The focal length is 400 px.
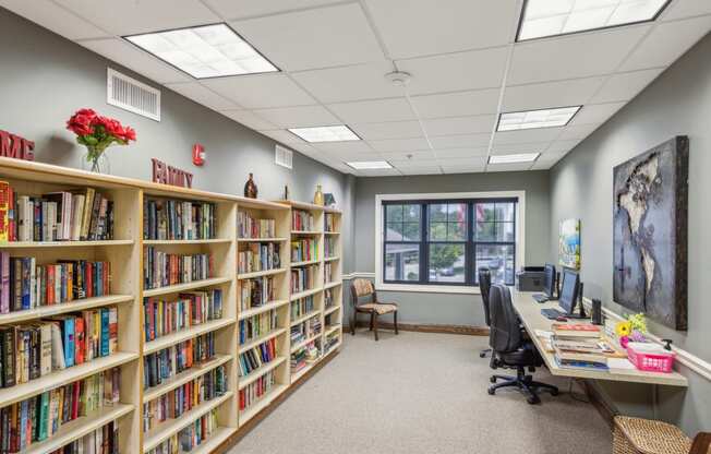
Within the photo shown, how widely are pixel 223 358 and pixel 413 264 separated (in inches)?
169

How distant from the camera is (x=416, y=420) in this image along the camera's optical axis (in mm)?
3254

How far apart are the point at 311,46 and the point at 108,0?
910 millimetres

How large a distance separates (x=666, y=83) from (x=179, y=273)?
3214 mm

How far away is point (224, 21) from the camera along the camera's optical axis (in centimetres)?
186

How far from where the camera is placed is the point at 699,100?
2.07 m

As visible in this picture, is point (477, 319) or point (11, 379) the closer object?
point (11, 379)

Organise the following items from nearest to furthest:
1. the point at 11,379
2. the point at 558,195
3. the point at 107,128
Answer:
the point at 11,379, the point at 107,128, the point at 558,195

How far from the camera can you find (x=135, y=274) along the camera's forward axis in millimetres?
2080

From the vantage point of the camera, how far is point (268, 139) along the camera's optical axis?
4.11 m

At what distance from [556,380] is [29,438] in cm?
437

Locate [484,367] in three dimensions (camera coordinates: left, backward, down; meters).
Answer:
(-1.48, -4.59, 1.61)

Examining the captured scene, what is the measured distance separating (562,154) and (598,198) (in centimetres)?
141

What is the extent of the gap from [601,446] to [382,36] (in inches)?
123

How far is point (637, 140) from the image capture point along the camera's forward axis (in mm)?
2828

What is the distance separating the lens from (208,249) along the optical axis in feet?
9.81

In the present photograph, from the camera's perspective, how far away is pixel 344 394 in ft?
12.4

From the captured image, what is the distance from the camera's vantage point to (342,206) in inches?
248

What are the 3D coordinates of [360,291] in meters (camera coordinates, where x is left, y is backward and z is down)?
(-0.08, -6.13, 0.99)

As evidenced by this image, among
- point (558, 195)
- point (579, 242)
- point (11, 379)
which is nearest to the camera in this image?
point (11, 379)

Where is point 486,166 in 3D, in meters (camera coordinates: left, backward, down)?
(-1.87, -5.71, -0.86)

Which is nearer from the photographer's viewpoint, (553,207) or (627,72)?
(627,72)

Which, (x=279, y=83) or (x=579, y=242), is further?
(x=579, y=242)
